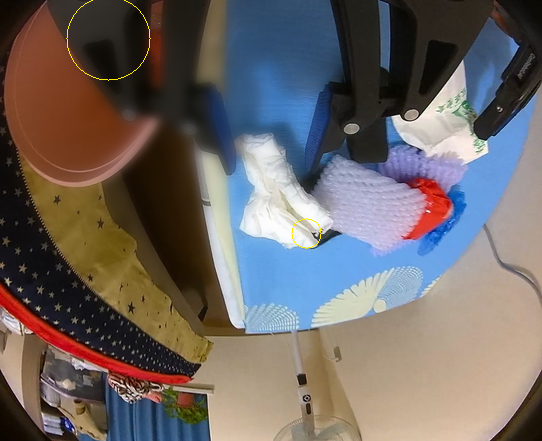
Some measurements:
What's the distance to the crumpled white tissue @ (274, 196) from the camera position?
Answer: 0.123 metres
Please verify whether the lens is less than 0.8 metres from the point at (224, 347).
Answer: no
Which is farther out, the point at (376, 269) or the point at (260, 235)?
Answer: the point at (376, 269)
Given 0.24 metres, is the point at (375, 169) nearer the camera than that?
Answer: yes
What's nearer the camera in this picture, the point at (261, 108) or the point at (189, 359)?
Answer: the point at (261, 108)
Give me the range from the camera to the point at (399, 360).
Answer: 0.468 metres
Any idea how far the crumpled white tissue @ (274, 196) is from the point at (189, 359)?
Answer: 0.837 metres
